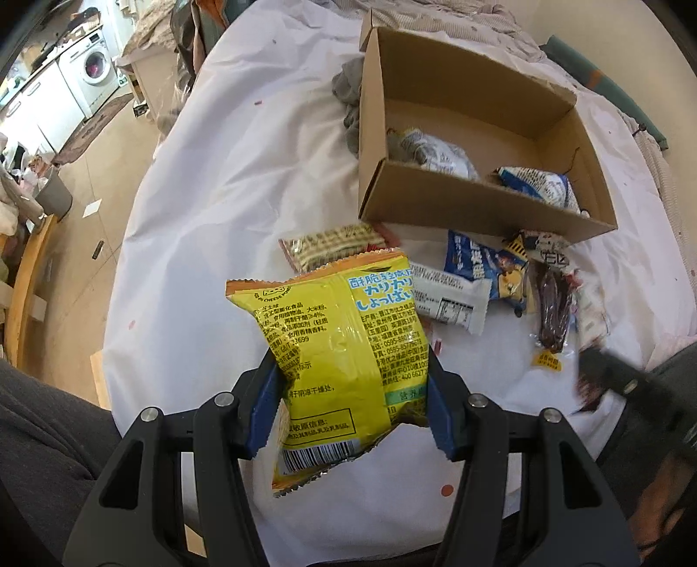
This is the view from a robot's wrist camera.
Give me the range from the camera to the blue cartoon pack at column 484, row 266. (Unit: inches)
7.6 in
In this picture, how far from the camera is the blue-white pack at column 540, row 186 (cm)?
21.9 cm
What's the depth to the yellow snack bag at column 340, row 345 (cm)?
8.8 cm
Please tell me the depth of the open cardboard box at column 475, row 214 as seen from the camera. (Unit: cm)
20.0 cm
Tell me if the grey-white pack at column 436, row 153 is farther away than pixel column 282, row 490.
Yes
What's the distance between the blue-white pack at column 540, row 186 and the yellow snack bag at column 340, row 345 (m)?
0.272 m
